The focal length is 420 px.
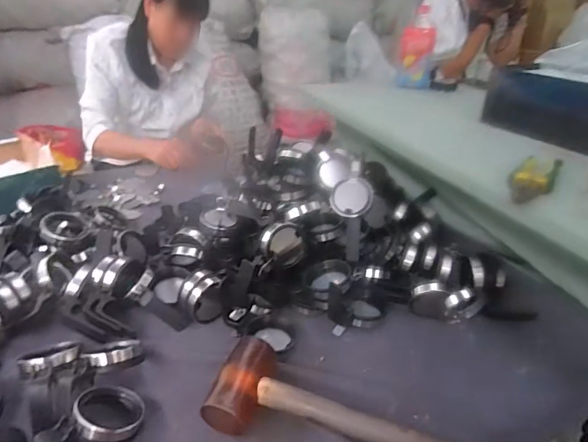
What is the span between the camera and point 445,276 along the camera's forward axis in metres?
0.63

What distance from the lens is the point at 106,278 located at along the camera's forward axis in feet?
2.01

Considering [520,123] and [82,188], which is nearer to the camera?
[520,123]

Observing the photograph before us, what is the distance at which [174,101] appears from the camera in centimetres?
133.8

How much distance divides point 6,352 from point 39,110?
223.6 cm

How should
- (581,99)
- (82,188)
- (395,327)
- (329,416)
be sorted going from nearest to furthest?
(329,416), (395,327), (581,99), (82,188)

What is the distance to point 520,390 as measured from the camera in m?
0.52

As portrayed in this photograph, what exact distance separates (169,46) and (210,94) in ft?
0.81

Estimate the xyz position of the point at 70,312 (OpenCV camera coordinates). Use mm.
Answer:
(-308, 126, 580)

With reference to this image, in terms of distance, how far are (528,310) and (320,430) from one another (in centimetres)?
35.0

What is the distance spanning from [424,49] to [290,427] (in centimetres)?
104.4

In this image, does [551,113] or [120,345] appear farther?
[551,113]

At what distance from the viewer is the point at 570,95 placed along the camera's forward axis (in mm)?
750

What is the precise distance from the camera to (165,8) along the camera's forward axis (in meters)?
1.15

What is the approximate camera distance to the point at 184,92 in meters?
1.35

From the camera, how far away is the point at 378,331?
601mm

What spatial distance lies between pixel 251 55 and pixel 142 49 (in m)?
1.59

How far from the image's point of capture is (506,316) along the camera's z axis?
0.60 metres

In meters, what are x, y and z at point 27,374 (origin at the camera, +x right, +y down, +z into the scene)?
(-0.304, 0.175, 0.481)

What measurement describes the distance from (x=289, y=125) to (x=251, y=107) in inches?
9.66

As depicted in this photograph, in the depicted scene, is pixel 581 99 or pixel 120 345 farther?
pixel 581 99

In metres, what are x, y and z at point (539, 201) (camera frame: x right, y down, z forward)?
(0.347, -0.028, 0.586)

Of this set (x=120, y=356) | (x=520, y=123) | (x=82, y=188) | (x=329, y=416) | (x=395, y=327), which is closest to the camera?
(x=329, y=416)
